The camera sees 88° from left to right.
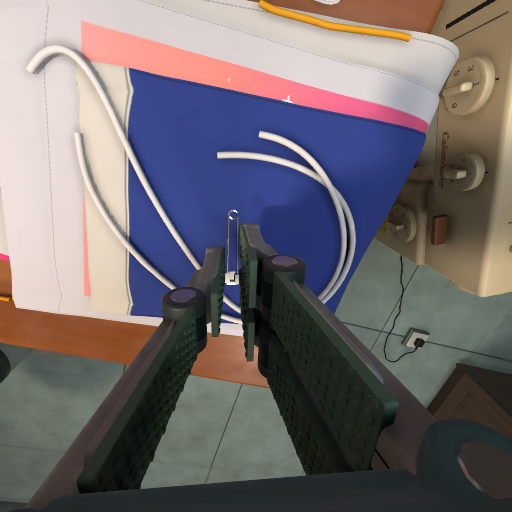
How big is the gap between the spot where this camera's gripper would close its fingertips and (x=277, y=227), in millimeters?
73

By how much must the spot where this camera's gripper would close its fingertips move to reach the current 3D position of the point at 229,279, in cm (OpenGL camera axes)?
(-0.4, -0.4, -2.2)

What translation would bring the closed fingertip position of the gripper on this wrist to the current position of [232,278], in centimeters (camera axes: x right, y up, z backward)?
(-0.2, -0.4, -2.4)

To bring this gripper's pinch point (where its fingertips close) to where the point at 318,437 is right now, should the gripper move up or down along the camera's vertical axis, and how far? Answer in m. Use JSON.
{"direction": "down", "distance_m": 0.043}

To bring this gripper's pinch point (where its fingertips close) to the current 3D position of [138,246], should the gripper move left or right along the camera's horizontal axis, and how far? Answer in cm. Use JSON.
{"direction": "left", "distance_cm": 8.4}

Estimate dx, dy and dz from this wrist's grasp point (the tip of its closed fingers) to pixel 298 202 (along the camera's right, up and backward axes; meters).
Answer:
(0.051, 0.058, -0.046)

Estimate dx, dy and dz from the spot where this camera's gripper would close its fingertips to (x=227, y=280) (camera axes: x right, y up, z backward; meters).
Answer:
(-0.006, -0.005, -0.022)

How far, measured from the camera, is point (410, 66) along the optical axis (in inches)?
7.52

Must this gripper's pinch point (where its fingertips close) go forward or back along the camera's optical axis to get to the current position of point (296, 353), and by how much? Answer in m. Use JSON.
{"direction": "back", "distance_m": 0.082}

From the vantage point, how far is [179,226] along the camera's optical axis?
0.221m

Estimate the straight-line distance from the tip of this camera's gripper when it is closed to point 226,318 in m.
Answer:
0.088

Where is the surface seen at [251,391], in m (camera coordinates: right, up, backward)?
(-0.023, -0.692, -1.350)

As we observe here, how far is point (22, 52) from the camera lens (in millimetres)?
171

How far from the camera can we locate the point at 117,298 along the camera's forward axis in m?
0.238

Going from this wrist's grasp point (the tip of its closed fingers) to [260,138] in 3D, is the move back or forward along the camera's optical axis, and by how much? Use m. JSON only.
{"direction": "forward", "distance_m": 0.026}

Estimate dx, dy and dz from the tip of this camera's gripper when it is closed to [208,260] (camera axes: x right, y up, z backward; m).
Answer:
(-0.014, 0.010, 0.011)

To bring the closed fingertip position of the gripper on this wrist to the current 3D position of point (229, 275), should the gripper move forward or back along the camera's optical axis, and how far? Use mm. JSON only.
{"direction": "forward", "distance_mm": 21}
